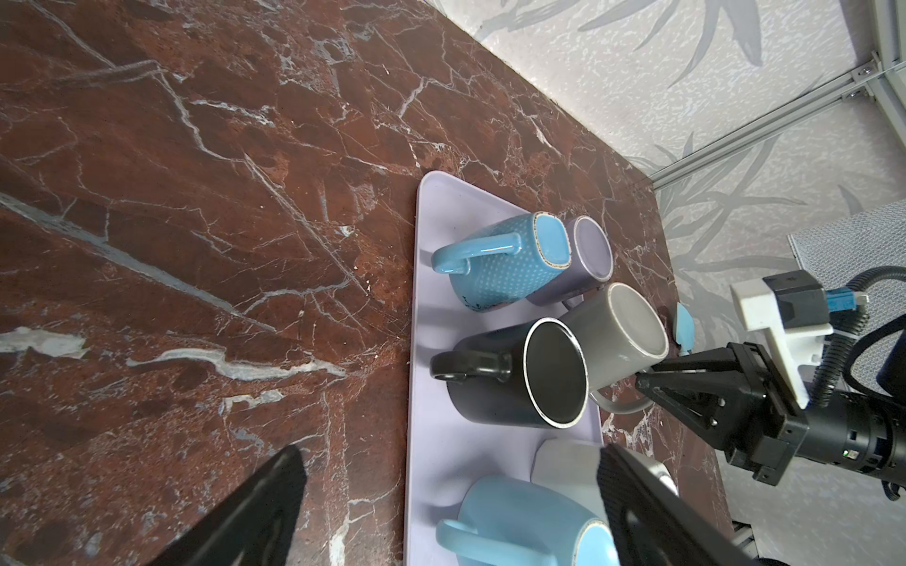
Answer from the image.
Prompt: which way should the gripper go, right or left, to give the black mug at (514, 374) more room?
Response: left

Prompt: To the gripper's fingertips, which is closer: the white mug at (615, 325) or the lilac mug at (590, 270)?
Response: white mug

Prompt: is the black mug at (514, 374) down or up from the lilac mug at (590, 270) in the frame
Response: down

Prompt: Thinking about the black mug at (514, 374), would the lilac mug at (590, 270) need to go farther away from the camera or closer to the camera to end up in the same spot?
Response: closer

